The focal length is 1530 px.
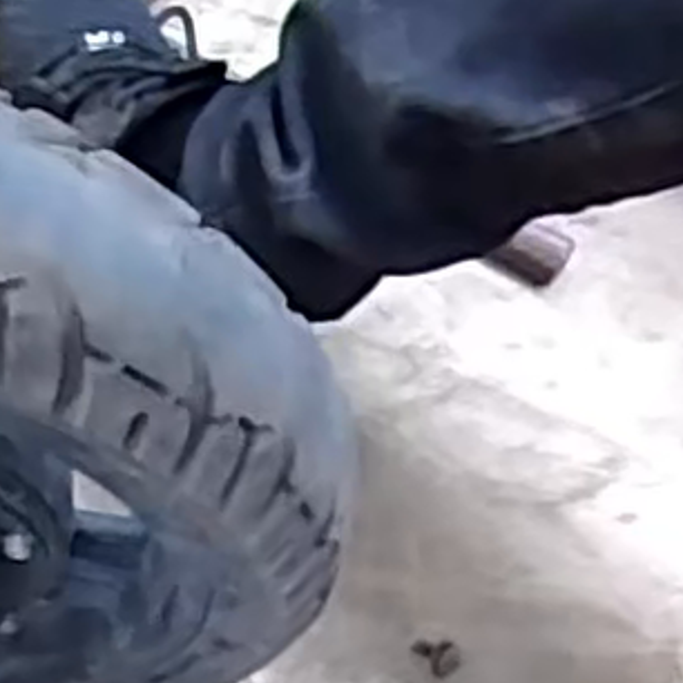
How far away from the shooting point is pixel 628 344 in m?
0.732

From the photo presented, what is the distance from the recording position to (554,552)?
0.654m

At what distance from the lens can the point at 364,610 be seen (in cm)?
62.4

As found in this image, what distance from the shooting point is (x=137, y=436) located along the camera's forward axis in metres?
0.303

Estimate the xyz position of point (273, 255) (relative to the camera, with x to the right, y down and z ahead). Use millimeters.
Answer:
(-25, -31, 558)

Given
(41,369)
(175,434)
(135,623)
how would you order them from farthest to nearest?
(135,623) → (175,434) → (41,369)

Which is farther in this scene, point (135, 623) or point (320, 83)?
point (320, 83)

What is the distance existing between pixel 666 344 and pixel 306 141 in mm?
257

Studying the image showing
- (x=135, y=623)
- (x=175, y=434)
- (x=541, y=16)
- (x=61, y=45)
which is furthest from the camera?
(x=61, y=45)

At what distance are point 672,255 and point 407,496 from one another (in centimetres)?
20.2

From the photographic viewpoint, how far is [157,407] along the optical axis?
0.302 meters

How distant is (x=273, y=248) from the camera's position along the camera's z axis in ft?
1.828

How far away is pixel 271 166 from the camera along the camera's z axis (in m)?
0.555

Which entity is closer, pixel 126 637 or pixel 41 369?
pixel 41 369

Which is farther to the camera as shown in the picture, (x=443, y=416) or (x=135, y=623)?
(x=443, y=416)

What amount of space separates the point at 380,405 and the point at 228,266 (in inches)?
14.80

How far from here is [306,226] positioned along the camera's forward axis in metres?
0.551

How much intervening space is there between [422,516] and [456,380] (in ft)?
0.257

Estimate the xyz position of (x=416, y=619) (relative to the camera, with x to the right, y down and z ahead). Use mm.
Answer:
(30, 114, 625)

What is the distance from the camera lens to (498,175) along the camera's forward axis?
1.700 feet

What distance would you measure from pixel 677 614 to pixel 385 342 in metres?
0.180

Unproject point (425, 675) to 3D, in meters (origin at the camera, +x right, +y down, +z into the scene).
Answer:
(0.034, 0.134, 0.613)

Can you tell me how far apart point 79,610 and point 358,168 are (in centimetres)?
18.0
